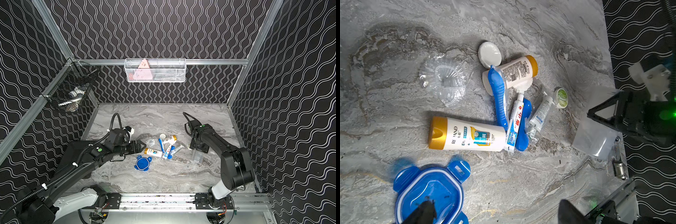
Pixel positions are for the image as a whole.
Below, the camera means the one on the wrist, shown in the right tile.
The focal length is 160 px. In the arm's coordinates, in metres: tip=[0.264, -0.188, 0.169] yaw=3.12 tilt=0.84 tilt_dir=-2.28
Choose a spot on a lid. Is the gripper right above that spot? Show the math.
Lid: pixel (418, 182)
Spot straight below the gripper: (433, 173)
Error right in the image: about -0.017 m
Error up in the image: about -0.009 m
Image right, in the arm's axes = (cos(yaw), sin(yaw)) = (cos(3.12), sin(3.12)) = (-1.000, 0.022)
Image up, in the arm's axes = (-sin(yaw), cos(yaw)) = (-0.022, -1.000)
Move = error right * image right + error up * image up = -0.017 * (-1.000, 0.022) + (-0.009) * (-0.022, -1.000) = (0.017, 0.009) m
New position = tip + move = (0.264, -0.188) + (0.017, 0.009) = (0.281, -0.179) m
Length of the move = sqrt(0.017^2 + 0.009^2) = 0.019 m
Lined up (within 0.02 m)? 0.019 < 0.02, so yes
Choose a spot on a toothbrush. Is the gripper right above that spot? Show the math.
Toothbrush: pixel (500, 95)
Spot straight below the gripper: (433, 173)
Error right in the image: about 0.094 m
Error up in the image: about 0.111 m
Image right, in the arm's axes = (cos(yaw), sin(yaw)) = (cos(3.12), sin(3.12)) = (-1.000, 0.022)
Image up, in the arm's axes = (-sin(yaw), cos(yaw)) = (-0.022, -1.000)
Move = error right * image right + error up * image up = 0.094 * (-1.000, 0.022) + 0.111 * (-0.022, -1.000) = (-0.096, -0.109) m
New position = tip + move = (0.264, -0.188) + (-0.096, -0.109) = (0.168, -0.297) m
Length of the move = sqrt((-0.096)^2 + (-0.109)^2) = 0.145 m
Lined up (within 0.02 m)? 0.145 >= 0.02, so no
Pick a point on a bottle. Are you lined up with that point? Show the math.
Bottle: pixel (469, 133)
Spot straight below the gripper: (433, 173)
Error right in the image: about 0.044 m
Error up in the image: about 0.051 m
Image right, in the arm's axes = (cos(yaw), sin(yaw)) = (cos(3.12), sin(3.12)) = (-1.000, 0.022)
Image up, in the arm's axes = (-sin(yaw), cos(yaw)) = (-0.022, -1.000)
Move = error right * image right + error up * image up = 0.044 * (-1.000, 0.022) + 0.051 * (-0.022, -1.000) = (-0.045, -0.050) m
New position = tip + move = (0.264, -0.188) + (-0.045, -0.050) = (0.219, -0.238) m
Length of the move = sqrt((-0.045)^2 + (-0.050)^2) = 0.067 m
Lined up (within 0.02 m)? 0.067 >= 0.02, so no
